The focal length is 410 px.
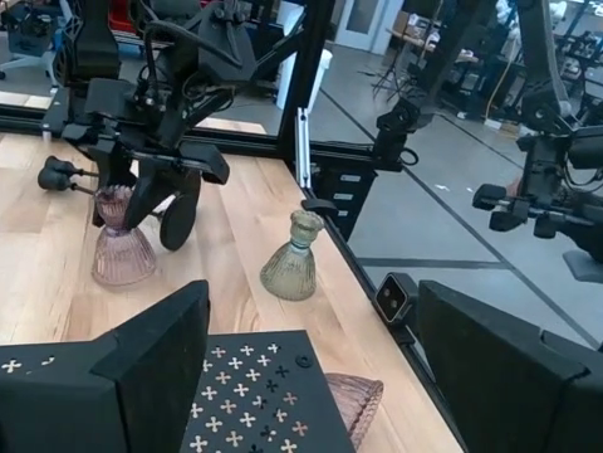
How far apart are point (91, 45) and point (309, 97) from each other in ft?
1.22

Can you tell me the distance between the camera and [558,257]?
2.87m

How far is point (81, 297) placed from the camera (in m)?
0.40

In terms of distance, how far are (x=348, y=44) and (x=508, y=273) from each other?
4006 millimetres

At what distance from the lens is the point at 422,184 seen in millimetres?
3331

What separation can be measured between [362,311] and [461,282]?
1.95 m

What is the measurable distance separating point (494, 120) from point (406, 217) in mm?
3544

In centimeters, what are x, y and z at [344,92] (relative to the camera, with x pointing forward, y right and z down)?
(482.0, 50.2, -157.0)

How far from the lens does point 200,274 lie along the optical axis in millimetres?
473

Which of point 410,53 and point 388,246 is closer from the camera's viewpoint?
point 388,246

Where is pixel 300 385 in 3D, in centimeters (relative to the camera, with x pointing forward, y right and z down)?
(21.5, -0.1, 8.4)

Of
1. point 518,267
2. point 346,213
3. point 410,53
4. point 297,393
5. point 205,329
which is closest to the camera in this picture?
point 205,329

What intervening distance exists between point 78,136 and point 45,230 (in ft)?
0.42

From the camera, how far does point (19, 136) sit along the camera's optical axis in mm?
621

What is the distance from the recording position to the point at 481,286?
2.29 metres

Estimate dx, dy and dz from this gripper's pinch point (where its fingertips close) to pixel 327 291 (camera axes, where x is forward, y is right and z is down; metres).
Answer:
(0.402, 0.027, 0.061)

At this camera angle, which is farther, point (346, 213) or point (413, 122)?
point (346, 213)

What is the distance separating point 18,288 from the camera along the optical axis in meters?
0.38

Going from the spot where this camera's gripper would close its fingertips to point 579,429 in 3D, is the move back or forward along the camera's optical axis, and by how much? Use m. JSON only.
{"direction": "back", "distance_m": 0.051}

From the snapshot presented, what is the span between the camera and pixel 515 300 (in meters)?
2.25

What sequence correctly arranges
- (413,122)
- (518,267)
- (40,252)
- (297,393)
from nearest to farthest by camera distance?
(297,393) < (40,252) < (413,122) < (518,267)

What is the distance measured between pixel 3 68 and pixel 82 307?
3.50 metres

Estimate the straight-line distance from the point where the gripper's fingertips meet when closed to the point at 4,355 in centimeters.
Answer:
16.4

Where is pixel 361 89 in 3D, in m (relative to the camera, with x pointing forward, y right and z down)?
(5.013, 0.720, -1.661)

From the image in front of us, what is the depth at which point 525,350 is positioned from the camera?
70 millimetres

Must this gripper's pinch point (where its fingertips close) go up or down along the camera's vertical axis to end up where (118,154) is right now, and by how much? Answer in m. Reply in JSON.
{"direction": "up", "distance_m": 0.094}

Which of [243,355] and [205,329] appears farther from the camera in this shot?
[243,355]
